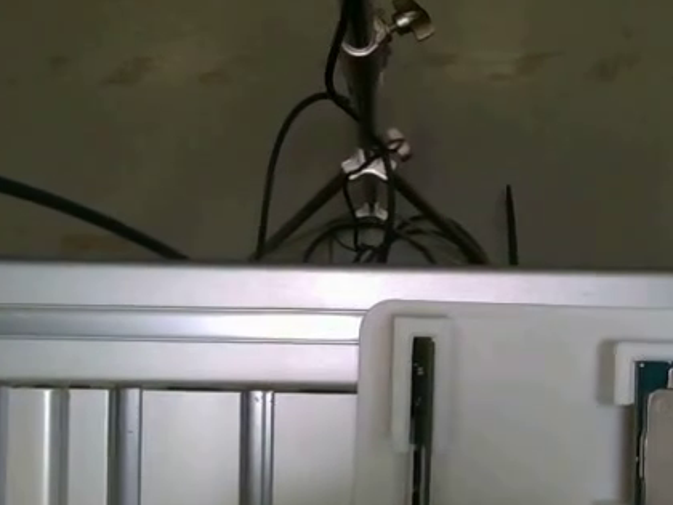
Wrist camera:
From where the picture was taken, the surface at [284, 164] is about 107 centimeters away.
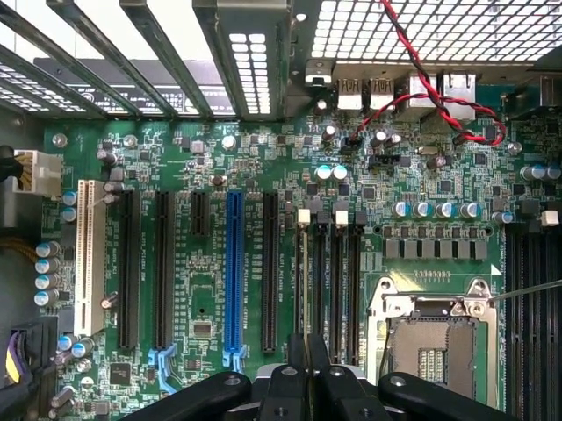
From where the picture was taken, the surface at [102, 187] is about 19 centimeters away.
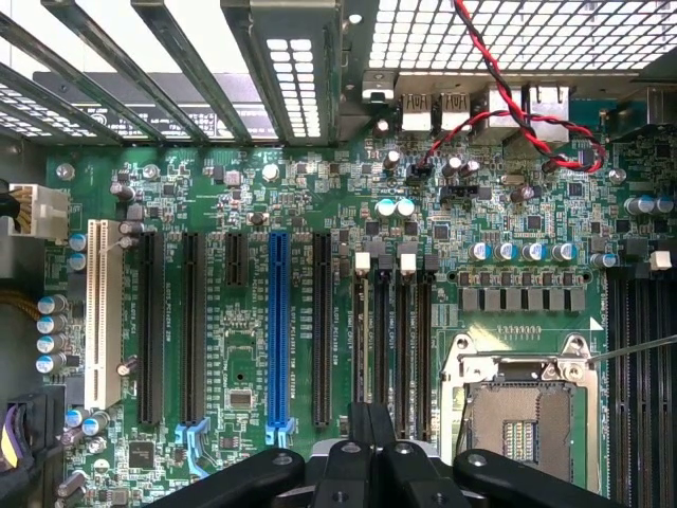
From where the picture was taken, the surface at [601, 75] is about 17 centimeters away.
